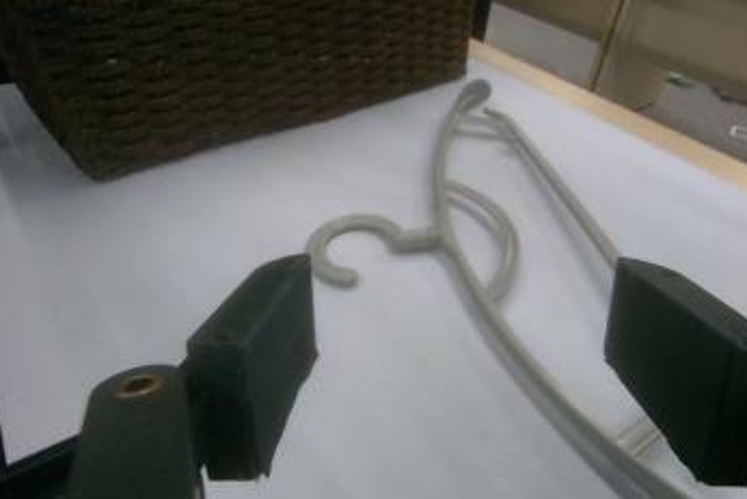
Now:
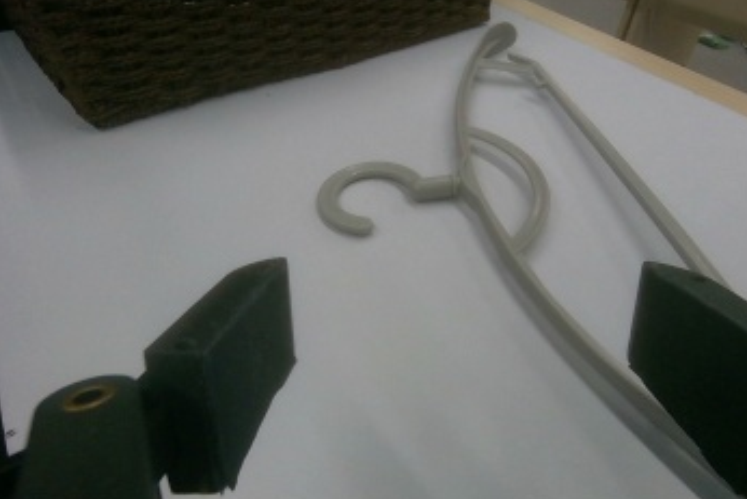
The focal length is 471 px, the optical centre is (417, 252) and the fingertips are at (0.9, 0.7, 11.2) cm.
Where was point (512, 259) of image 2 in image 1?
[486, 308]
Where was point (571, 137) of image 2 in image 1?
[540, 189]
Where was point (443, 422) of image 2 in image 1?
[424, 463]
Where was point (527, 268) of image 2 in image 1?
[500, 317]
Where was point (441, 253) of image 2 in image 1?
[420, 303]
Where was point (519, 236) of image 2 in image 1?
[492, 286]
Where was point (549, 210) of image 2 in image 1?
[520, 260]
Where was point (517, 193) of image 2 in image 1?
[490, 244]
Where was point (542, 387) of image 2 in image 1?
[513, 429]
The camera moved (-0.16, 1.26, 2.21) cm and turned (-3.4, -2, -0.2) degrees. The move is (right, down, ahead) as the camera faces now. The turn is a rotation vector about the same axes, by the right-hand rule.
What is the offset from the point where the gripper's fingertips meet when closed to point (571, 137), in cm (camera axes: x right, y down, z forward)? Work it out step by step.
In image 1: (540, 189)
Lens distortion: small
With the camera's turn undone = (540, 189) rotated by (3.4, 2, 0.2) degrees = (559, 160)
Shift in y = 160 - 137 = 23 px
Pixels from centre = 160 - 252 = -92 px
Depth = (focal length * move down - pixels from centre * move ahead) / shift = (471 * 1.26 - (-92) * 2.21) / 23 = (593.46 - (-203.32)) / 23 = 796.78 / 23 = 34.6 cm
Right of the camera = (x - centre x) * depth / focal length = (571 - 417) * 34.6 / 471 = 11.3 cm
Down from the camera = (y - centre y) * depth / focal length = (137 - 252) * 34.6 / 471 = -8.4 cm
Offset = (right, down, depth) - fingertips = (11.3, -8.4, 34.6) - (0.9, 0.7, 11.2) = (10.4, -9.1, 23.4) cm
Is that point where the fingertips would close? no
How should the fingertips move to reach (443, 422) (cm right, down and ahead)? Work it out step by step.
In image 1: (424, 463)
Lens distortion: small
With the camera's turn undone = (424, 463) rotated by (3.4, 2, 0.2) degrees = (439, 431)
Shift in y = 431 - 422 = 9 px, too small to triangulate
Depth by eye ≈ 19.0 cm
Right of the camera = (x - centre x) * depth / focal length = (443 - 417) * 19.0 / 471 = 1.0 cm
Down from the camera = (y - centre y) * depth / focal length = (422 - 252) * 19.0 / 471 = 6.9 cm
Offset = (right, down, depth) - fingertips = (1.0, 6.9, 19.0) - (0.9, 0.7, 11.2) = (0.1, 6.2, 7.8) cm
Is that point where the fingertips would close? no
